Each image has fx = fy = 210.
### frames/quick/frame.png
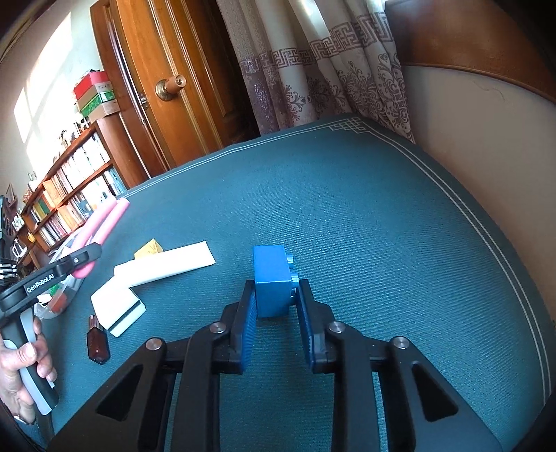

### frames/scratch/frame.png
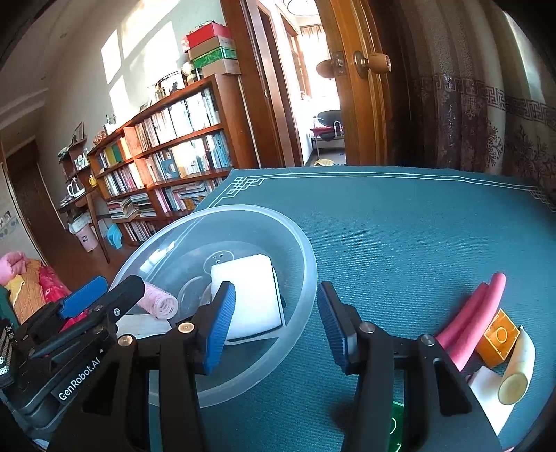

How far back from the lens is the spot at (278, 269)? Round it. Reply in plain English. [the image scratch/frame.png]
Seen from the camera, the spot at (278, 269) lies at a depth of 0.20 m.

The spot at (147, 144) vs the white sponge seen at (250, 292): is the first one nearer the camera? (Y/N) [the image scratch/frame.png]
N

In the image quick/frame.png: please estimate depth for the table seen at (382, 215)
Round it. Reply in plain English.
The camera sees the table seen at (382, 215) at a depth of 0.17 m.

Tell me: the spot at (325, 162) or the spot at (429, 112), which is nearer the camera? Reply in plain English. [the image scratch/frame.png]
Comparing the spot at (325, 162) and the spot at (429, 112), the smaller distance from the camera belongs to the spot at (429, 112).

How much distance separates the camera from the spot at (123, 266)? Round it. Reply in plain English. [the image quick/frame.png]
The camera's distance to the spot at (123, 266) comes out to 0.17 m.

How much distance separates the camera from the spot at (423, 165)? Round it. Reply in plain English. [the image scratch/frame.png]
The depth of the spot at (423, 165) is 0.57 m.

